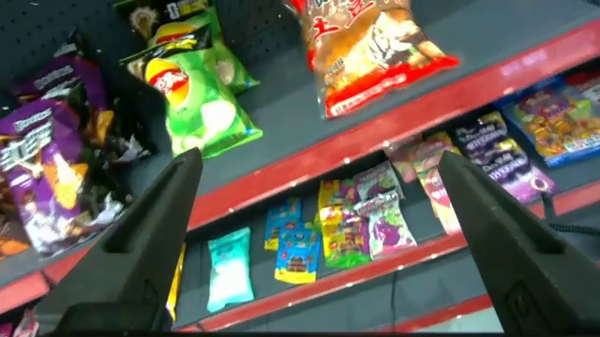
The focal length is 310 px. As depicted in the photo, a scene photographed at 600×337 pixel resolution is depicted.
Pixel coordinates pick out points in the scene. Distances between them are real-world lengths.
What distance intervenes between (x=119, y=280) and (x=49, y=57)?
2.245 ft

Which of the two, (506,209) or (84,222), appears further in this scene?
(84,222)

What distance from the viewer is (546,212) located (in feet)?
2.146

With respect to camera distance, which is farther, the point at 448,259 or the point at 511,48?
the point at 448,259

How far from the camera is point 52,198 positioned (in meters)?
0.453

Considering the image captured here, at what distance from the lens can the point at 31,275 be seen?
51.4 centimetres

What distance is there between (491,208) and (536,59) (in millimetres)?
375

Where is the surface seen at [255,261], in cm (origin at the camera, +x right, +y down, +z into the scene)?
(-12.1, 23.4, 84.7)

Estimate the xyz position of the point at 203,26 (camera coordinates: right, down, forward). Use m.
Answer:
(-0.143, -0.224, 0.461)

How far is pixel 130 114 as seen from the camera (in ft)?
1.953

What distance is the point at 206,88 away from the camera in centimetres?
45.7

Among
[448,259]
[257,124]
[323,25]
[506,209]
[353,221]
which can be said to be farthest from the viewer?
[448,259]

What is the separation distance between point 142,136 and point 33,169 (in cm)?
18.0

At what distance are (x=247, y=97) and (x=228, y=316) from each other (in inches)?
22.32

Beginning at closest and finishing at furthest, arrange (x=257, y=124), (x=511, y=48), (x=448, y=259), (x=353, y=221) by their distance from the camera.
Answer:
(x=511, y=48), (x=257, y=124), (x=353, y=221), (x=448, y=259)

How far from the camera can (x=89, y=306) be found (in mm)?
62

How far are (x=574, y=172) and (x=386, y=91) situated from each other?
20.76 inches

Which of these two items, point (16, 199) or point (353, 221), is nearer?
point (16, 199)

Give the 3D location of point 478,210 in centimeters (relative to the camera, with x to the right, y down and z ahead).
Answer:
(6.1, 1.2, 10.5)

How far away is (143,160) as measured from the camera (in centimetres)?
58.3

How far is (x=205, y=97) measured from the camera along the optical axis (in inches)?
18.05

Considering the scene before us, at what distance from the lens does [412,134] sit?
15.66 inches

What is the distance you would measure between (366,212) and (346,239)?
0.262 feet
